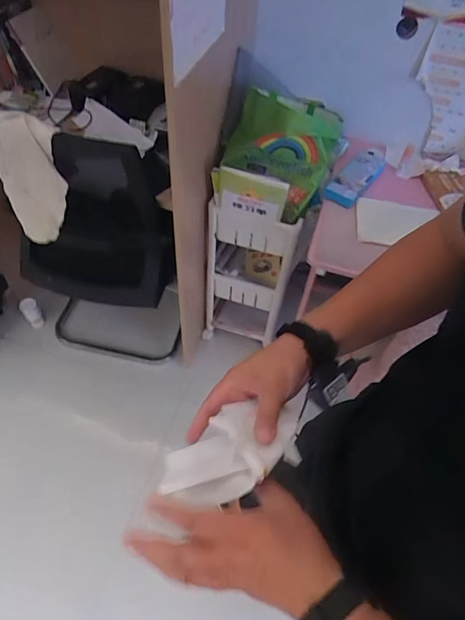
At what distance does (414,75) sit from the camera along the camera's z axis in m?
1.173

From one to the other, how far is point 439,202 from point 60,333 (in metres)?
1.509

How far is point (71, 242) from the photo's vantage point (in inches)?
46.37

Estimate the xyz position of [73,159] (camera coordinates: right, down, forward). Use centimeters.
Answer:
(-38.2, -36.1, 96.8)

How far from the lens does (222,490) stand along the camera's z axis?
40.3cm

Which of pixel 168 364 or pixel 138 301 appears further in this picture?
pixel 168 364

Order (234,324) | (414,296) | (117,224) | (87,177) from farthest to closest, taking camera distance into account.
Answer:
(234,324)
(117,224)
(87,177)
(414,296)

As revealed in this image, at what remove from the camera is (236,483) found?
15.71 inches

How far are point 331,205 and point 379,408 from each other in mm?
739

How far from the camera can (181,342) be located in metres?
1.702

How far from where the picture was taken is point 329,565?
1.135 ft

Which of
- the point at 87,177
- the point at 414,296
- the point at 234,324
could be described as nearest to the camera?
the point at 414,296

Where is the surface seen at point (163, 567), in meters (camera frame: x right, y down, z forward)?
(-0.061, 0.229, 0.358)

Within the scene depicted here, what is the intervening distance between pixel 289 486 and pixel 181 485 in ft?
0.599

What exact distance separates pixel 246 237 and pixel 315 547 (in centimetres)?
102.0

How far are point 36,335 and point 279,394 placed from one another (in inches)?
60.31

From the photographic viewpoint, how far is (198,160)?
3.845 feet

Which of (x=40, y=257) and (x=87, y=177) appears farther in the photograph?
(x=40, y=257)

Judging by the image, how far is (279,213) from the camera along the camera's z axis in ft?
3.727

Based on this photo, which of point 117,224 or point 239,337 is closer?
point 117,224

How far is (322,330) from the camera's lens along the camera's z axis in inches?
19.12

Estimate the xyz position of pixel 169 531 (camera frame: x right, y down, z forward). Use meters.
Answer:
(-0.058, 0.205, 0.373)

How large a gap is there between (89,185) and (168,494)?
0.917 metres
